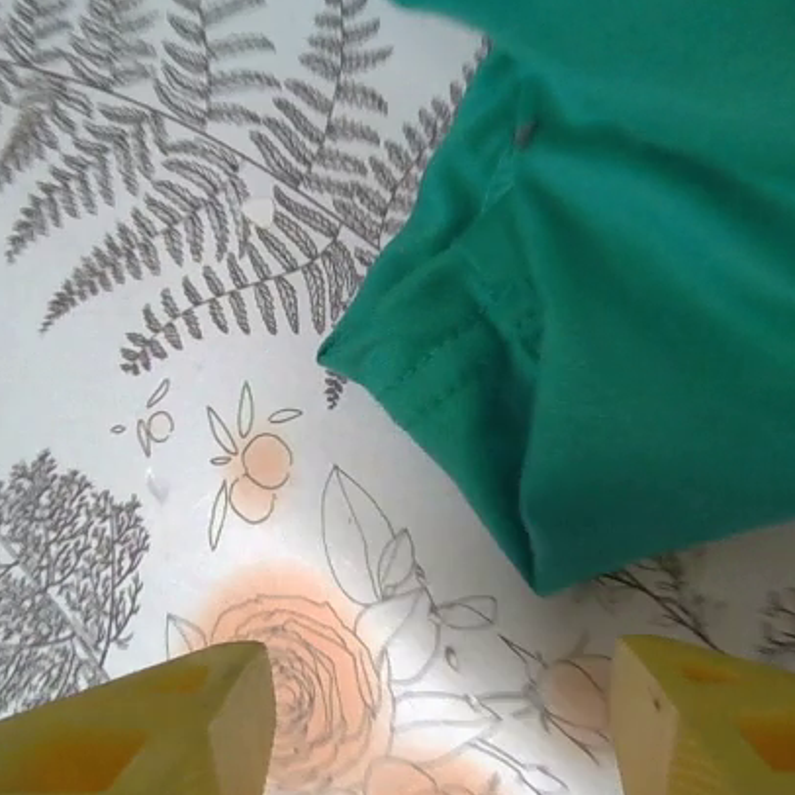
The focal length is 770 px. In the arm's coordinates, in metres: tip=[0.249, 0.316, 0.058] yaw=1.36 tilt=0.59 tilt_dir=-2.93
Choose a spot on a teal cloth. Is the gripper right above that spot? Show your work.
Teal cloth: pixel (715, 277)
Going straight down, the gripper lands at: (501, 609)
Gap right in the picture ≈ 0.037 m
Gap up in the picture ≈ 0.053 m
Picture right, in the arm's axes = (cos(yaw), sin(yaw)) = (cos(1.36), sin(1.36)) = (0.209, 0.978)
Picture up, in the arm's axes = (-sin(yaw), cos(yaw)) = (-0.978, 0.209)
Move = gap right · picture right + gap up · picture up = 0.037 · (0.209, 0.978) + 0.053 · (-0.978, 0.209) = (-0.044, 0.047) m
New position = tip + move = (0.249, 0.316) + (-0.044, 0.047) = (0.205, 0.363) m
Length of the move = √((-0.044)² + 0.047²) = 0.064 m
Lined up (within 0.02 m)? 0.064 ≥ 0.02, so no
